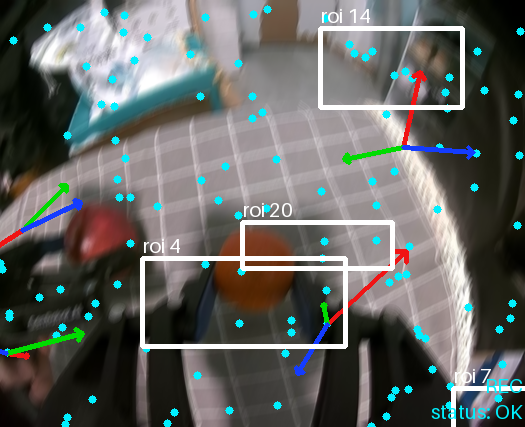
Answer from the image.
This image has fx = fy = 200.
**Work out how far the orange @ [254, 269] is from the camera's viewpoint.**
8.9 cm.

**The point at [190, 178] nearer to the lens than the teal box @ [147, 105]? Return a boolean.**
True

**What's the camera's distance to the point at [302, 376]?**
11.7 cm.

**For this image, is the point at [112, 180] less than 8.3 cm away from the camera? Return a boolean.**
False

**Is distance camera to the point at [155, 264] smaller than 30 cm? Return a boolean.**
True

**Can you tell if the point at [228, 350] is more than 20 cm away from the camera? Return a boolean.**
False

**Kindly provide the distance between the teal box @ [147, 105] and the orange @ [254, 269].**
37.7 cm.

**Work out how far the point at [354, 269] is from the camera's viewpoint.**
14.4 cm.

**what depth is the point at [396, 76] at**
58.7 cm.

